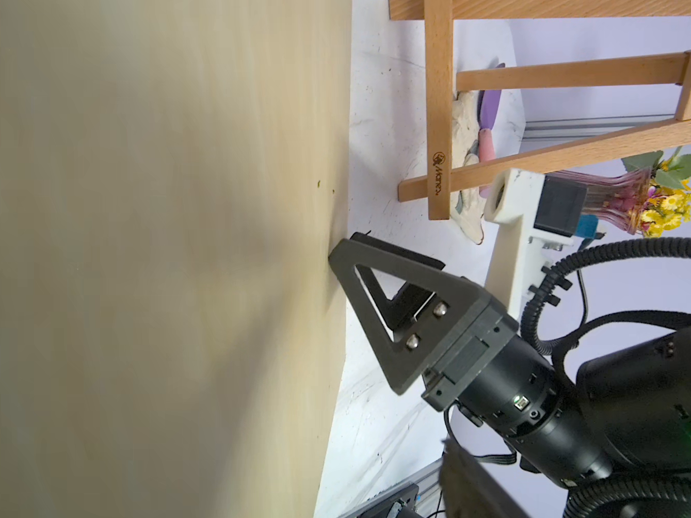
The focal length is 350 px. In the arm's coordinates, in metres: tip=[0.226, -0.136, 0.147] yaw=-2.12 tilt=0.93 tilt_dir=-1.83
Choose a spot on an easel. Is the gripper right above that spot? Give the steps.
Easel: at (588, 2)
Spot straight below the gripper: (116, 339)
Offset right in the picture ≈ 0.300 m
Offset up in the picture ≈ 0.195 m
Picture right, in the arm's axes = (cos(yaw), sin(yaw)) = (cos(-2.12), sin(-2.12)) = (-0.522, -0.853)
Picture up, in the arm's axes = (-sin(yaw), cos(yaw)) = (0.853, -0.522)
Move = offset right * picture right + offset up * picture up = 0.300 * (-0.522, -0.853) + 0.195 * (0.853, -0.522) = (0.010, -0.358) m
New position = tip + move = (0.226, -0.136) + (0.010, -0.358) = (0.236, -0.494) m
Length of the move = sqrt(0.010^2 + (-0.358)^2) = 0.358 m
Lined up (within 0.02 m)? 0.358 >= 0.02, so no
